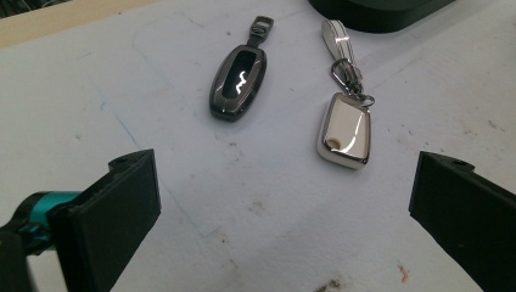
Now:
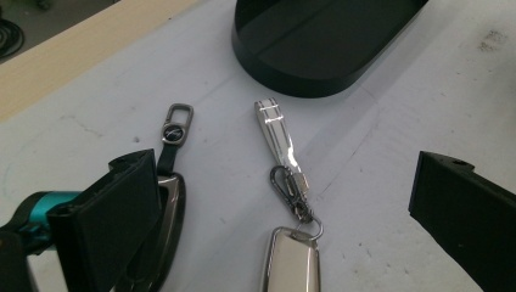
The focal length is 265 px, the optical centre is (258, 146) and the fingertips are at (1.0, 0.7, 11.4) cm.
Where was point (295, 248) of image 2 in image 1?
[350, 110]
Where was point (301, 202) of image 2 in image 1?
[356, 85]
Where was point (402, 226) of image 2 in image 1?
[439, 122]
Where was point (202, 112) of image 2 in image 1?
[279, 26]
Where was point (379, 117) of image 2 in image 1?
[423, 52]
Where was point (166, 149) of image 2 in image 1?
[253, 37]
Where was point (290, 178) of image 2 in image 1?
[348, 69]
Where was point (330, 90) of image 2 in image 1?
[384, 27]
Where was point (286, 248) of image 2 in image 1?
[343, 109]
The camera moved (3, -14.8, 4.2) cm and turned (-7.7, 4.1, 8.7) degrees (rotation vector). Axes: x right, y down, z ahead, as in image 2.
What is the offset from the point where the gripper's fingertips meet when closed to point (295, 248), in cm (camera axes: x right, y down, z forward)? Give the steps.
In image 1: (350, 110)
Lens distortion: small
Without the rotation = (350, 110) rotated by (7.7, -4.1, -8.7) degrees = (323, 62)
Disparity in y = 62 - 248 = -186 px
Pixels from centre = 62 - 146 = -84 px
Depth = (focal length * move down - pixels from centre * move ahead) / disparity = (265 * (-14.8) - (-84) * 4.2) / (-186) = (-3922 - (-352.8)) / (-186) = -3569.2 / (-186) = 19.2 cm
Right of the camera = (x - centre x) * depth / focal length = (295 - 258) * 19.2 / 265 = 2.7 cm
Down from the camera = (y - centre y) * depth / focal length = (248 - 146) * 19.2 / 265 = 7.4 cm
From the fingertips = (right, down, depth) - fingertips = (2.7, 7.4, 19.2) - (1.0, 0.7, 11.4) = (1.7, 6.7, 7.8) cm
Between the fingers? no
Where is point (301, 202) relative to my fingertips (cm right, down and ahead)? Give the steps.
In image 1: (356, 85)
Lens distortion: small
Without the rotation = (356, 85) rotated by (7.7, -4.1, -8.7) degrees = (326, 35)
Disparity in y = 35 - 202 = -167 px
Pixels from centre = 35 - 146 = -111 px
Depth = (focal length * move down - pixels from centre * move ahead) / disparity = (265 * (-14.8) - (-111) * 4.2) / (-167) = (-3922 - (-466.2)) / (-167) = -3455.8 / (-167) = 20.7 cm
Right of the camera = (x - centre x) * depth / focal length = (301 - 258) * 20.7 / 265 = 3.4 cm
Down from the camera = (y - centre y) * depth / focal length = (202 - 146) * 20.7 / 265 = 4.4 cm
From the fingertips = (right, down, depth) - fingertips = (3.4, 4.4, 20.7) - (1.0, 0.7, 11.4) = (2.4, 3.7, 9.3) cm
Between the fingers? no
